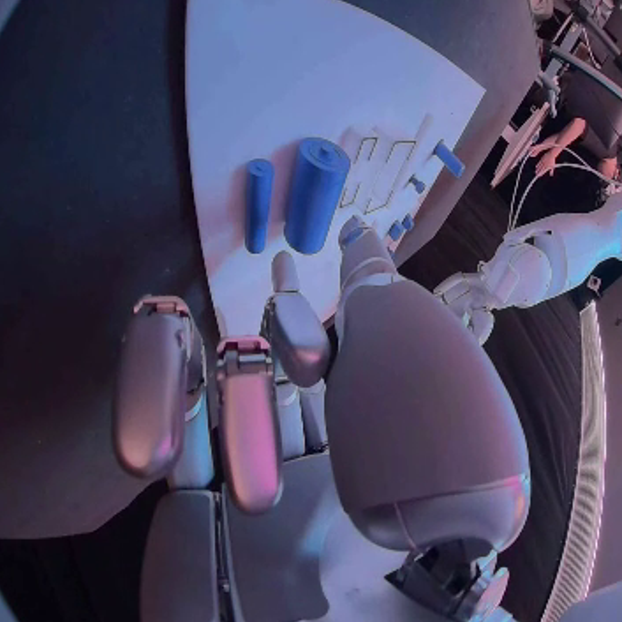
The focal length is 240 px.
(1) Who's farther from the camera here, the surface at (258, 60) or the surface at (161, 265)?
(a) the surface at (258, 60)
(b) the surface at (161, 265)
Solution: b
(2) The surface at (348, 106) nearer to the lens than the surface at (180, 76)?
(a) No
(b) Yes
Solution: a
(3) Please report the distance between the lens and the surface at (199, 191).
(a) 5.4 centimetres
(b) 11.0 centimetres
(c) 22.2 centimetres
(d) 44.8 centimetres
Solution: b
(4) What distance separates the surface at (404, 81) from the camera?
(a) 28.5 centimetres
(b) 14.3 centimetres
(c) 20.2 centimetres
Solution: b
(5) From the surface at (404, 81), how far is the surface at (258, 60)?
(a) 59.0 centimetres
(b) 127.9 centimetres
(c) 12.6 centimetres
(d) 27.3 centimetres
Solution: c
(6) how far away is the surface at (332, 261) from the camera in this shot
(a) 29.1 centimetres
(b) 51.4 centimetres
Solution: a
(7) how far the surface at (199, 191) from the surface at (161, 265)
(a) 4.5 centimetres
(b) 1.2 centimetres
(c) 2.4 centimetres
Solution: a
